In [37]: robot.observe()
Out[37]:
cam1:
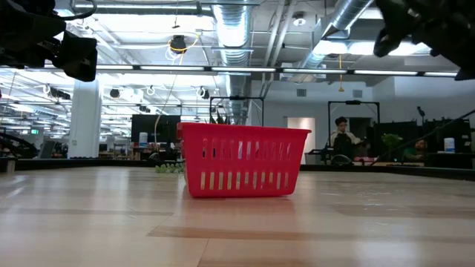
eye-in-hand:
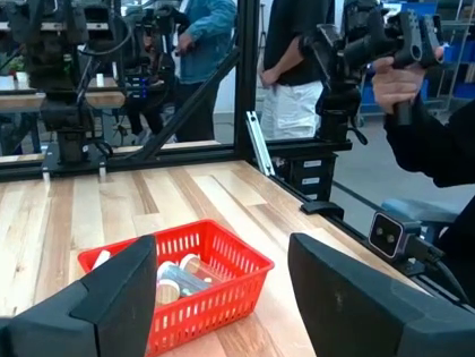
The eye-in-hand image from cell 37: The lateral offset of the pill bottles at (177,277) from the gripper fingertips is twenty-six millimetres left.
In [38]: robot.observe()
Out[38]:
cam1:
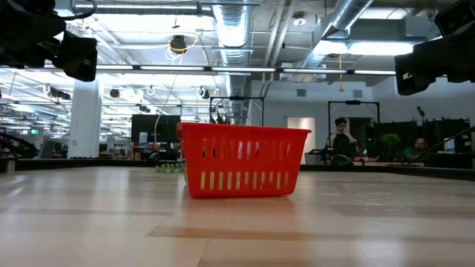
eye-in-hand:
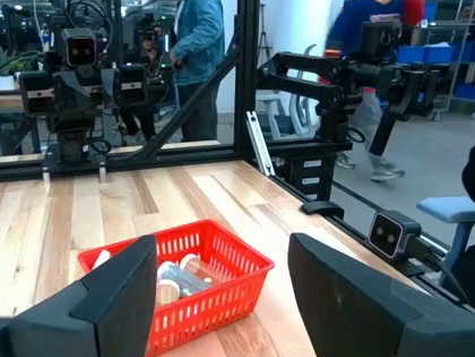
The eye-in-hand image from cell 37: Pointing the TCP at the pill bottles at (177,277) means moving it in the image down.
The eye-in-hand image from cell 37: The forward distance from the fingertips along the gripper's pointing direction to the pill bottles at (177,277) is two hundred ten millimetres.
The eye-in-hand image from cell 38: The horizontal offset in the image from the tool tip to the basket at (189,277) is fourteen millimetres left.
